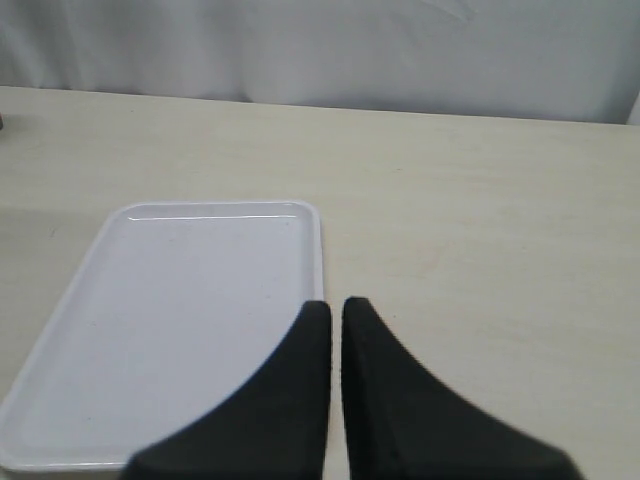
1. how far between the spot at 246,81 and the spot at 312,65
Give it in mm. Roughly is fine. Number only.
103
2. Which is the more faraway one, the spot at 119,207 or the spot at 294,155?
spot at 294,155
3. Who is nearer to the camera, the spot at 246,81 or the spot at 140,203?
spot at 140,203
